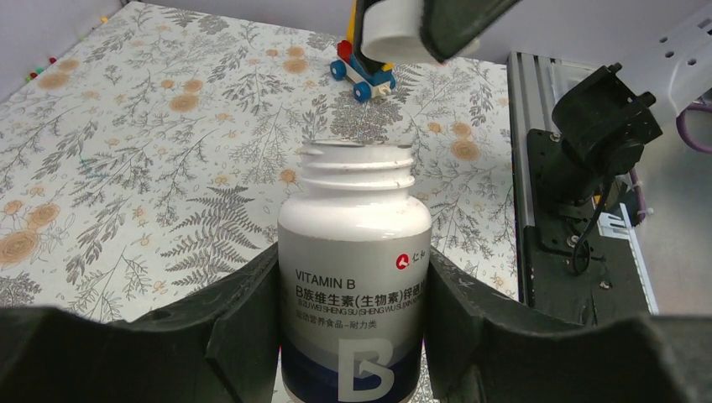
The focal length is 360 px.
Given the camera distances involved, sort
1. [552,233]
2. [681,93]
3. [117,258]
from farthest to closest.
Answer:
1. [552,233]
2. [117,258]
3. [681,93]

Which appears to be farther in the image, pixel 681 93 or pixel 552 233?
pixel 552 233

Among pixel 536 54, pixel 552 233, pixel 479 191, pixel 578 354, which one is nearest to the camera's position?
pixel 578 354

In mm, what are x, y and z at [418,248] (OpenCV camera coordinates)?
(18, 12, 105)

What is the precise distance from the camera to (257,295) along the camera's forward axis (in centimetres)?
10.0

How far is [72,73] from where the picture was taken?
54.4cm

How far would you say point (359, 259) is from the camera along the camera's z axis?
0.098 metres

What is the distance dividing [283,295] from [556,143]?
19.76 inches

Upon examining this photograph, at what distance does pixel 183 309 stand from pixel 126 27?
0.740 metres

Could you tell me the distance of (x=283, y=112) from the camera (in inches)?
20.46

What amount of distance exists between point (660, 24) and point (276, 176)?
64.9 cm

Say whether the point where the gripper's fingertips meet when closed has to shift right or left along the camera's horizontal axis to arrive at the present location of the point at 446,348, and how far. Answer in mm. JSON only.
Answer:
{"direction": "right", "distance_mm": 27}

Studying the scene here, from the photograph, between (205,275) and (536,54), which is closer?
(205,275)

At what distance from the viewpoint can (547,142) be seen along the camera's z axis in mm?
500

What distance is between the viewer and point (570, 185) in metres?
0.417

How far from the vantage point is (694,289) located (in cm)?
38.8

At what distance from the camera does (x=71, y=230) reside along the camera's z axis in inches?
15.26

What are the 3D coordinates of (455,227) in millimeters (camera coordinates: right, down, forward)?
(113, 26, 419)

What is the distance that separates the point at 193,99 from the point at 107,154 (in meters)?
0.139

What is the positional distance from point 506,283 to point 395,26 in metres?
0.337

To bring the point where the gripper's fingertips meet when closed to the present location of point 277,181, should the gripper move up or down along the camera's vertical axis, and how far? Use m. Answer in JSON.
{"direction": "up", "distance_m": 0.048}

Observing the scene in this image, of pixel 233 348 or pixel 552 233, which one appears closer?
pixel 233 348

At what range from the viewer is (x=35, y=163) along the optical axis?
1.437 feet

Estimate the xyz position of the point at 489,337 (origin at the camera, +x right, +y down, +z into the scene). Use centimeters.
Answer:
(2.5, 2.5, 6.7)

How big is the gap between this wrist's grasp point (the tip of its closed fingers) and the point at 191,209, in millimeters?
324

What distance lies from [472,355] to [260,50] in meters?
0.634

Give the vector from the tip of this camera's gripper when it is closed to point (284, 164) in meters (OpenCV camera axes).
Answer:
(-0.092, -0.071, 0.311)
